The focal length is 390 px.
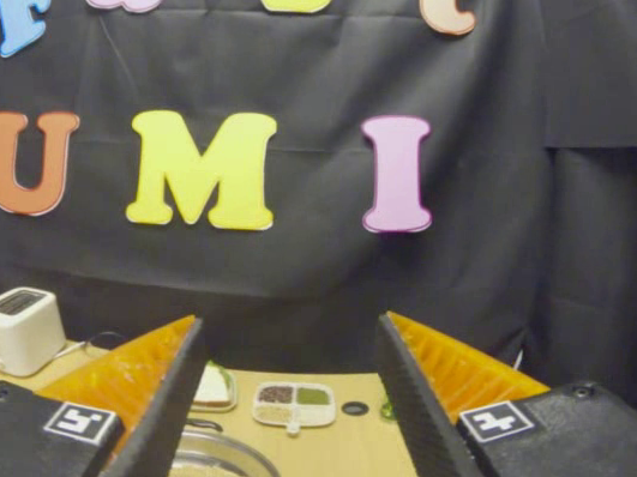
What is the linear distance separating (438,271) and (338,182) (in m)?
0.365

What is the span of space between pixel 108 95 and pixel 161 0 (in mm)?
322

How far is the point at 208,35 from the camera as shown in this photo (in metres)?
0.805

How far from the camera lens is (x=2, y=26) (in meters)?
0.670

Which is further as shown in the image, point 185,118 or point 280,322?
point 280,322

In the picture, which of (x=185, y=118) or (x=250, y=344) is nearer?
(x=185, y=118)

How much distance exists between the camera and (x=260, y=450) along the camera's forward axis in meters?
0.574

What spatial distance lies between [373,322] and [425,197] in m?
0.381

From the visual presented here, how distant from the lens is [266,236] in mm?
905

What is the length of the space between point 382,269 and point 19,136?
3.367ft

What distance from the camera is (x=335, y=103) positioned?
0.865 m

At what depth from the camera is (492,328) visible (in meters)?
0.989

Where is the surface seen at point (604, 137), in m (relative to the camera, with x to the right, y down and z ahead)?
(0.697, -0.230, 0.711)

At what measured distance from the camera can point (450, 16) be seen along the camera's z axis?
2.758ft

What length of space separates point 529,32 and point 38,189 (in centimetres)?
146.0

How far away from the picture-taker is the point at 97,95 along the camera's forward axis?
2.525ft

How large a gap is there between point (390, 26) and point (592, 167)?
0.662 meters

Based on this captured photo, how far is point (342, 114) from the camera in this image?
87.2cm

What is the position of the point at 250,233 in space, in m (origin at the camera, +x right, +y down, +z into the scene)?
(-0.160, -0.012, 0.899)

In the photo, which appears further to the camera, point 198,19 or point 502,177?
point 502,177

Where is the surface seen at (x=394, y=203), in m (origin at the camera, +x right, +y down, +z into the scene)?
(0.184, -0.093, 0.916)
